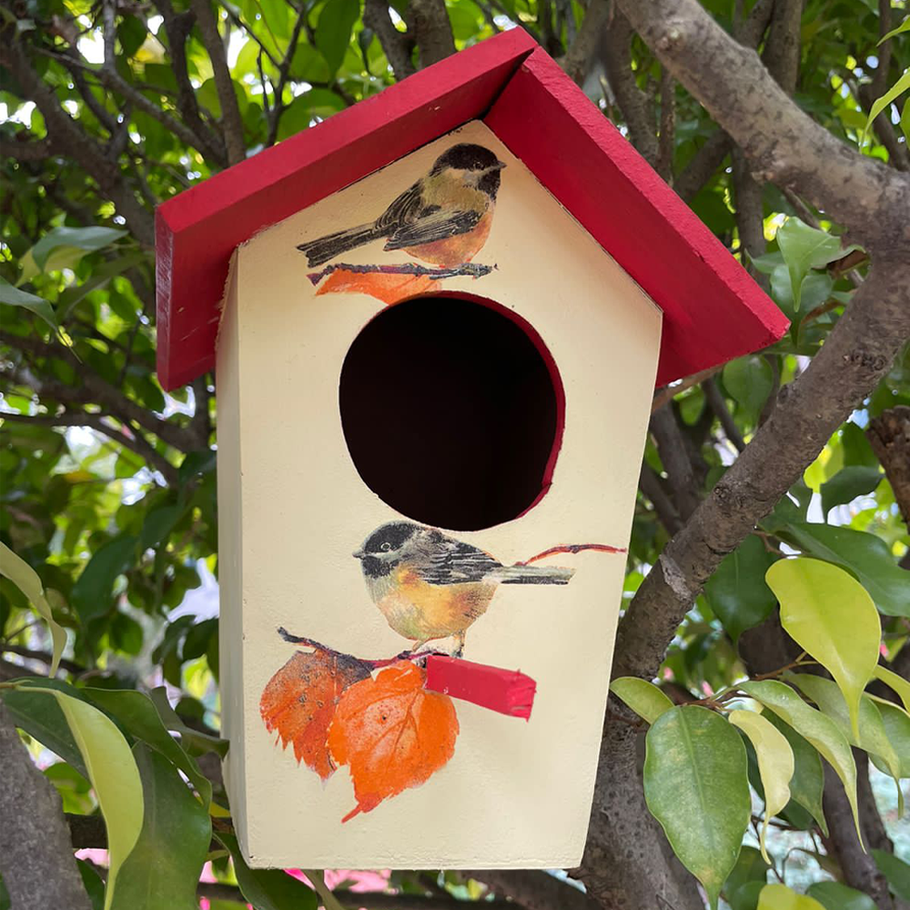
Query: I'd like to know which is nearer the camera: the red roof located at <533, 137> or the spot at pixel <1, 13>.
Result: red roof located at <533, 137>
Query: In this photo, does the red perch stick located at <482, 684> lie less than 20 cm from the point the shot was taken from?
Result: No
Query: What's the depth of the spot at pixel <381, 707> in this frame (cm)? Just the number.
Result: 43.9
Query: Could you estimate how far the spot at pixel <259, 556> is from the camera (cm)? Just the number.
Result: 42.8
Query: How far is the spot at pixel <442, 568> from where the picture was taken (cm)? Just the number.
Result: 43.9
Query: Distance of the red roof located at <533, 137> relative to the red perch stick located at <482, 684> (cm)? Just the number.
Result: 14.7
